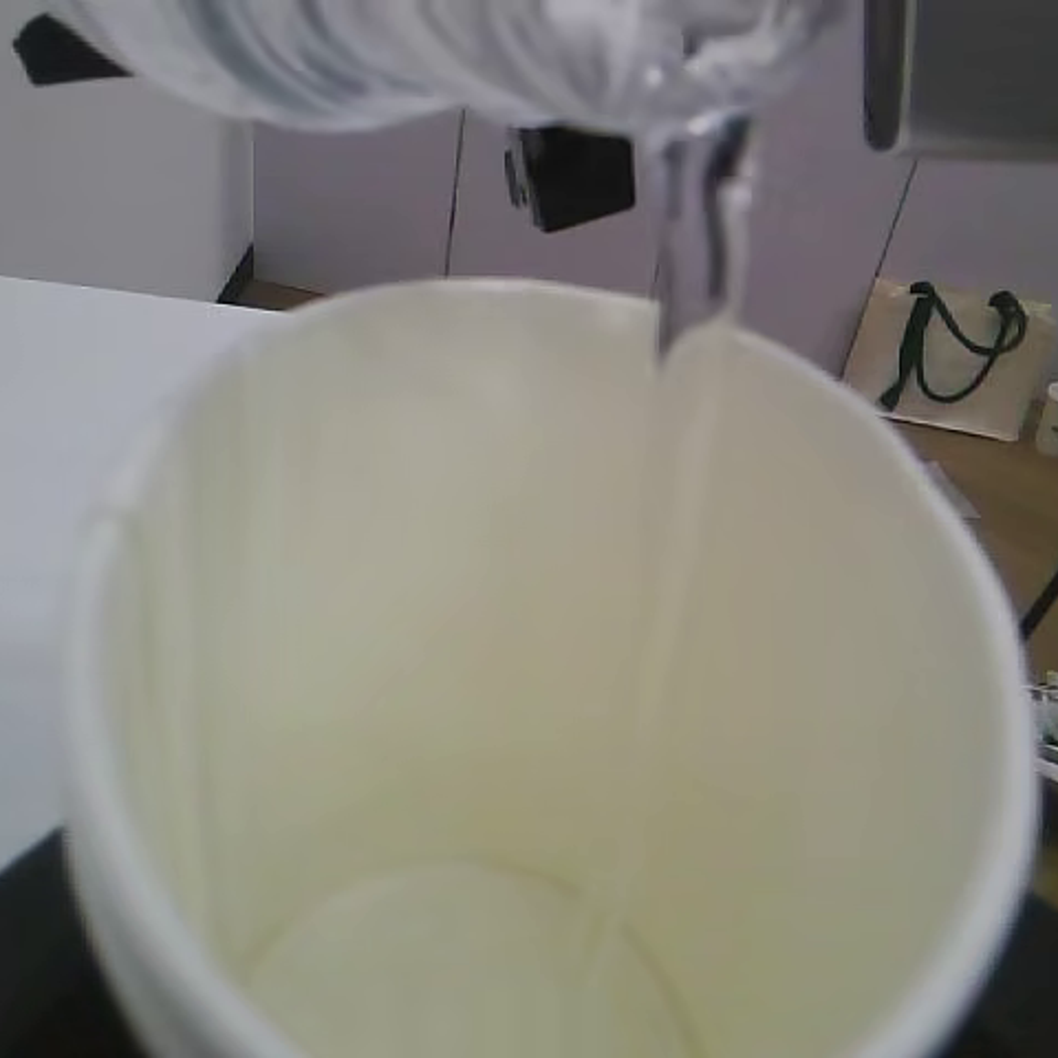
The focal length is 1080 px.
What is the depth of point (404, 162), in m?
2.092
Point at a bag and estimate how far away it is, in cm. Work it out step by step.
Pixel: (944, 355)
Endpoints: (859, 336), (1042, 374)
Apparent size = √((1042 − 859)² + (374 − 336)²) = 187 px
Real size ≈ 36.0 cm
Depth = focal length × real size ÷ apparent size = 1080 × 36.0 ÷ 187 = 207.9 cm
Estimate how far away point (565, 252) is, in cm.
215.7
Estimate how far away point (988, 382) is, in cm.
216.8
